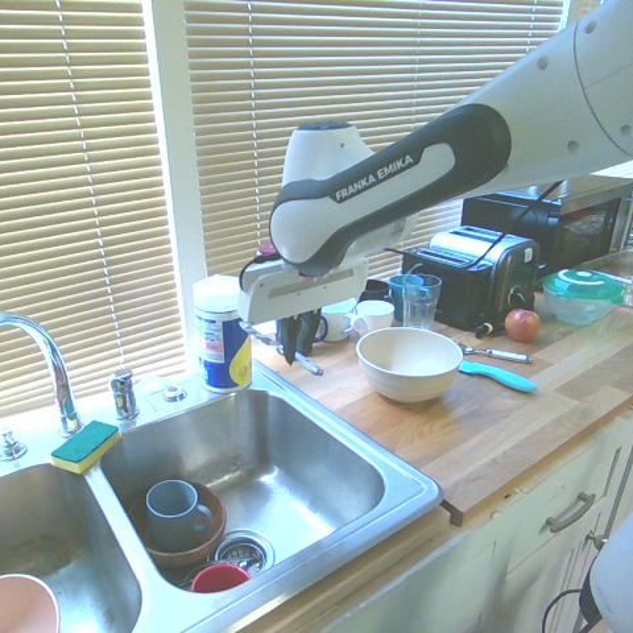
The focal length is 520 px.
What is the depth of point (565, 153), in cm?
38.1
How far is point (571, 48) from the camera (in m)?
0.359
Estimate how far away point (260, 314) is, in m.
0.698
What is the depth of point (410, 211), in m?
0.441
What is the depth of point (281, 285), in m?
0.689
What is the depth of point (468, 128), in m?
0.392
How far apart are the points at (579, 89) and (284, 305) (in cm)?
41.9
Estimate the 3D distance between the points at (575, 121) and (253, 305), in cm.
40.5
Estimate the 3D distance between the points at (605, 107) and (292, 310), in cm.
43.3
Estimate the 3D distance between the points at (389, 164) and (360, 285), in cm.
33.5
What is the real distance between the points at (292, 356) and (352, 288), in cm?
13.5
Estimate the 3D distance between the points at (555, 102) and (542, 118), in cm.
1.2
